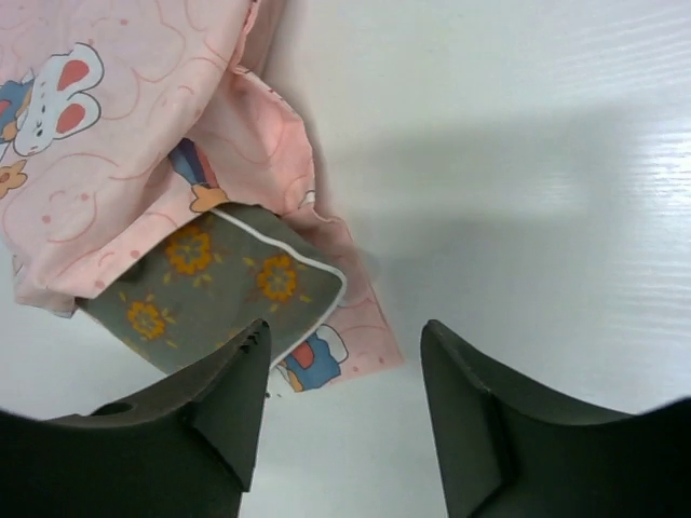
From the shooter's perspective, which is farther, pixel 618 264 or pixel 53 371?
pixel 53 371

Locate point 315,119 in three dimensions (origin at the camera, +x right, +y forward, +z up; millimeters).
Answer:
(-20, 249, 84)

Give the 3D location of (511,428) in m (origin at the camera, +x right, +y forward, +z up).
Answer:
(0.025, 0.066, -0.026)

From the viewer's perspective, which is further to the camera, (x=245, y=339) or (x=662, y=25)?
(x=662, y=25)

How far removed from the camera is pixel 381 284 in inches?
9.74

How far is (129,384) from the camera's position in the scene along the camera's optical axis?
40.0cm

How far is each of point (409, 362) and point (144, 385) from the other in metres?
0.270

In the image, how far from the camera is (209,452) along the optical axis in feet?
0.267

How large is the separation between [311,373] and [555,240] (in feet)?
0.563

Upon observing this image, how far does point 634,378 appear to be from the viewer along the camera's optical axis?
0.189 m

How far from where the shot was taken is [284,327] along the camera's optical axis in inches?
8.76

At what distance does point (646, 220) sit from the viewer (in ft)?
0.573

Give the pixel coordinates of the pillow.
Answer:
(205, 286)

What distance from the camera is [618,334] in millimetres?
190

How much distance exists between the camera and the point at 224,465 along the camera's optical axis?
3.57 inches

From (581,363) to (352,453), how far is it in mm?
157

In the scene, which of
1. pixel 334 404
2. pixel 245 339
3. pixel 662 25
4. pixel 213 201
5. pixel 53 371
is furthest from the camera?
pixel 53 371

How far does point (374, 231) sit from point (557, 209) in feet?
0.314
